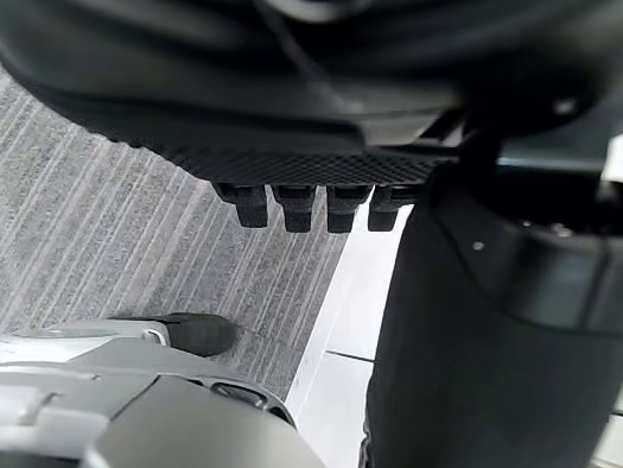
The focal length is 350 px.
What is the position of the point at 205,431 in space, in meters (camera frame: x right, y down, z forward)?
(-0.020, 0.038, 0.065)

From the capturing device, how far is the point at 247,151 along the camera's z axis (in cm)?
6.9

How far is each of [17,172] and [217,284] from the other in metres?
0.328

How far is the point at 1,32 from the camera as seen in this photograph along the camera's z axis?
0.047 metres

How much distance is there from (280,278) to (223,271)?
10.0 cm

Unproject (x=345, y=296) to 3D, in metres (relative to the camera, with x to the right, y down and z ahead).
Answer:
(0.056, 0.101, 0.566)

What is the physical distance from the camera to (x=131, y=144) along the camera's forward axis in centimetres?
7.0

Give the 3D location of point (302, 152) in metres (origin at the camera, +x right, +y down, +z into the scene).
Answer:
(-0.002, -0.014, 0.063)

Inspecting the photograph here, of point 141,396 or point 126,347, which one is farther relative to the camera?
point 126,347

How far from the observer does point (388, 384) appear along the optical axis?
65 millimetres

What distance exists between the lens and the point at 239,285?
60.9cm

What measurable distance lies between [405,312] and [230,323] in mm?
572

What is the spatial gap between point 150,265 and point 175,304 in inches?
2.88

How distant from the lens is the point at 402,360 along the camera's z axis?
6.1 cm

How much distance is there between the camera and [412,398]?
0.195ft

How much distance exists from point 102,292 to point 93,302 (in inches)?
0.74

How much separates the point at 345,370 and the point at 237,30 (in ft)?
1.509

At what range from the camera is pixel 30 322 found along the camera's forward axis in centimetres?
51.4

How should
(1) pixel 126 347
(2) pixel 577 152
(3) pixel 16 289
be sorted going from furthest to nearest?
(3) pixel 16 289 → (1) pixel 126 347 → (2) pixel 577 152

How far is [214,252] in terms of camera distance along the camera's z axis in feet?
1.985

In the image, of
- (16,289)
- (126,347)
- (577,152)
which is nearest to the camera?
(577,152)

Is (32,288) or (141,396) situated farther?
(32,288)

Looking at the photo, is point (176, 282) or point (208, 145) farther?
point (176, 282)
